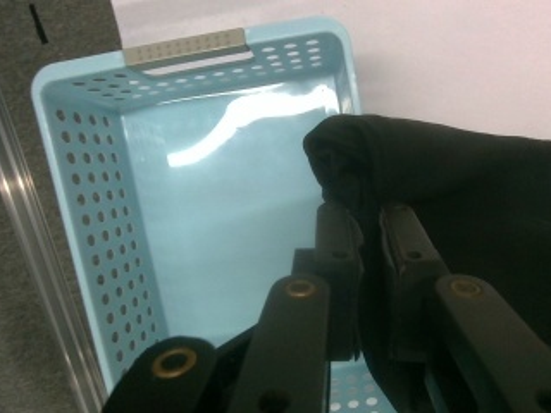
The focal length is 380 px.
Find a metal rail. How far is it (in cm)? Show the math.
Pixel: (26, 215)
Edges: (7, 214), (39, 203)
Size in the image = sqrt((39 - 7)^2 + (214 - 203)^2) = 34 px
Physical size: about 8.6 cm
Depth = focal length * physical size / size in the image = 380 * 8.6 / 34 = 96.1 cm
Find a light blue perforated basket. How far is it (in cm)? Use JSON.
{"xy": [217, 190], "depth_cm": 32.6}
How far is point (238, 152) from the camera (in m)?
0.322
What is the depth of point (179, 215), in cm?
32.8
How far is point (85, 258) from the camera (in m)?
0.256
